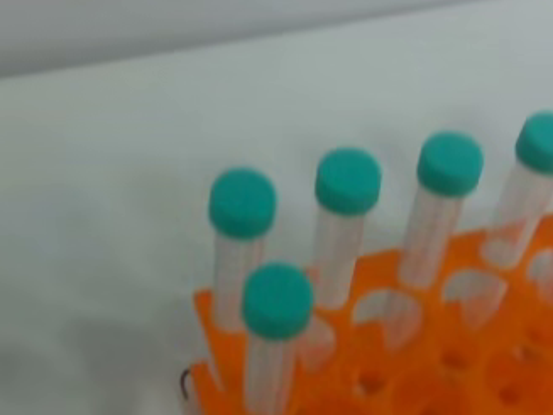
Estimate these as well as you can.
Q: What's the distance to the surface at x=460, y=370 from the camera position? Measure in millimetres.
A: Roughly 374 millimetres.
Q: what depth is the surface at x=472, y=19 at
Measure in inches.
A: It's roughly 22.6 inches from the lens.
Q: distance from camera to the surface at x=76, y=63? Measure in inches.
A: Looks like 20.7 inches.
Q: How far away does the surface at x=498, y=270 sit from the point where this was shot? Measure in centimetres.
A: It's about 39.2 centimetres away.
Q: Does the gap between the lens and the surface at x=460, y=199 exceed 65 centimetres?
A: nope
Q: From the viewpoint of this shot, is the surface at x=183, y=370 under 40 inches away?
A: yep
